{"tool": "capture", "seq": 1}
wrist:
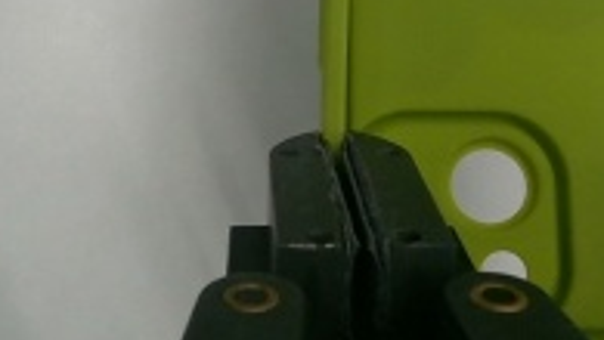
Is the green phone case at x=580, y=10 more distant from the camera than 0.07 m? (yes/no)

Yes.

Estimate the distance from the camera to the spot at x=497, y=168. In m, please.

About 0.098 m.

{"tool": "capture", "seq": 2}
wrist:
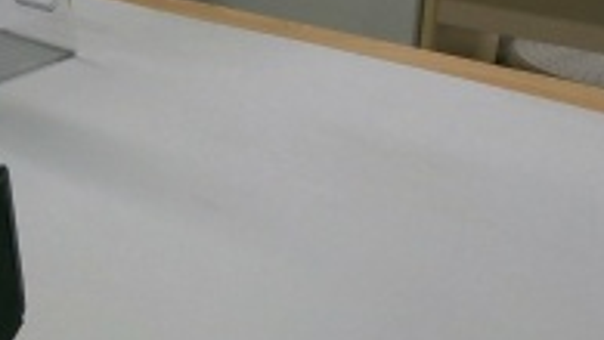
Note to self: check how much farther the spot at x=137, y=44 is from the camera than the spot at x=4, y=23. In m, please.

About 0.078 m.

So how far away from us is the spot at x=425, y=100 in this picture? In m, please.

About 0.418 m.

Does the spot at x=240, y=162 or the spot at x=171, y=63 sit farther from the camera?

The spot at x=171, y=63.

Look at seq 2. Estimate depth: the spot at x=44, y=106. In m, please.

About 0.402 m.

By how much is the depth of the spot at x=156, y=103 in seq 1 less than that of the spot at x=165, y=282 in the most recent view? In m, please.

0.096 m.

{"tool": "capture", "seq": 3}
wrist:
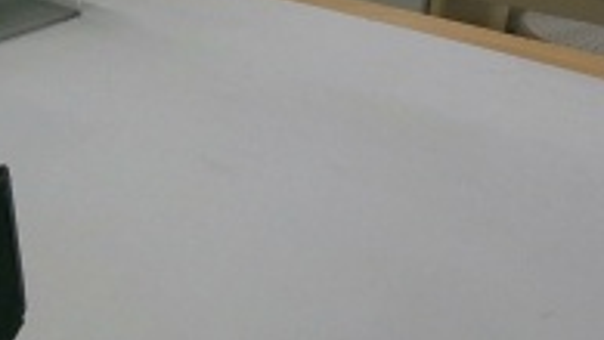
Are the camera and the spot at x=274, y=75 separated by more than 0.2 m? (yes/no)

Yes.

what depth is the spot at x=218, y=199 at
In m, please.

About 0.282 m.

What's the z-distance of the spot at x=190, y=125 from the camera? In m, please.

About 0.338 m.

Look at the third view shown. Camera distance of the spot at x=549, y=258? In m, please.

About 0.259 m.

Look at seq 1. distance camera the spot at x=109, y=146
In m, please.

About 0.158 m.

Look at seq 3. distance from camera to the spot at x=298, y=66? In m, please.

About 0.407 m.

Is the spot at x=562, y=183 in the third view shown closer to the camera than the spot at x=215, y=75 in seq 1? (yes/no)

No.

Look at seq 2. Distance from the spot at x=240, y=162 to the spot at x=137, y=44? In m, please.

About 0.204 m.

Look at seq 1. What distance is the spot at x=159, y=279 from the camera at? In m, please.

About 0.157 m.

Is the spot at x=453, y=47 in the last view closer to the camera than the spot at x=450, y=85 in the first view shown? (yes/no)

No.

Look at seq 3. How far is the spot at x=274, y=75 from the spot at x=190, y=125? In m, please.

About 0.076 m.

